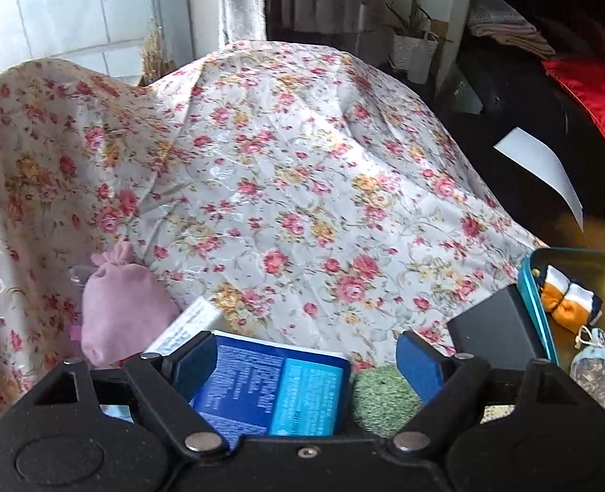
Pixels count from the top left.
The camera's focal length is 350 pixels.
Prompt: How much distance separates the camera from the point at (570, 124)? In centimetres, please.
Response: 71.3 cm, roughly.

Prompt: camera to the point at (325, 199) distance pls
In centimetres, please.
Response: 37.8 cm, roughly.

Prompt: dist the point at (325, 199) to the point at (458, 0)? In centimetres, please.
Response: ~92.0 cm

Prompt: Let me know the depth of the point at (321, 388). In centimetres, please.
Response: 20.0 cm.

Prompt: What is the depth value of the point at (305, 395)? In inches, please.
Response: I'd estimate 7.7 in.

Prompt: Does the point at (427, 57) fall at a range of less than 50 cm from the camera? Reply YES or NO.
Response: NO

